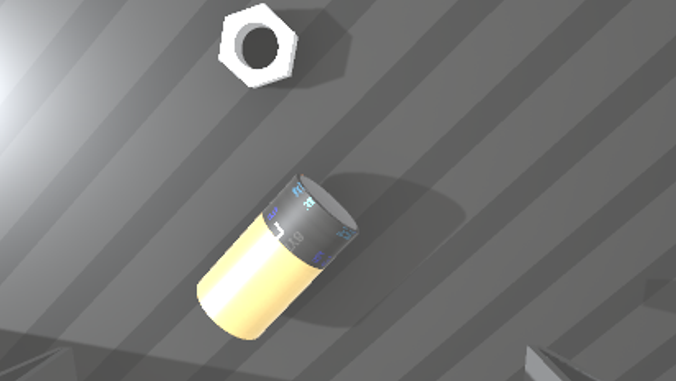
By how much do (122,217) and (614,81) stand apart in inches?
8.21

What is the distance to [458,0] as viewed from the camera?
7.64 inches

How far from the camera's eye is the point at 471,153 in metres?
0.204

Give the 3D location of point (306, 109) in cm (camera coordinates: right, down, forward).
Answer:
(-1.3, -3.2, 20.3)

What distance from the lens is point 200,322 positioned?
0.722 feet

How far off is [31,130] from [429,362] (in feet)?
0.647

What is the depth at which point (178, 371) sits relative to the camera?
225 millimetres

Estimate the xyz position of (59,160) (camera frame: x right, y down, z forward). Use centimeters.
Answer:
(-11.6, -1.2, 20.8)

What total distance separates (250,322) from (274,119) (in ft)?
0.267

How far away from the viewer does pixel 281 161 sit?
20.7 centimetres

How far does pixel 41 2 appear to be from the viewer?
0.198 meters

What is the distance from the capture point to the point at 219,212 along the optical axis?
0.211m

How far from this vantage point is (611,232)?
20.9 cm
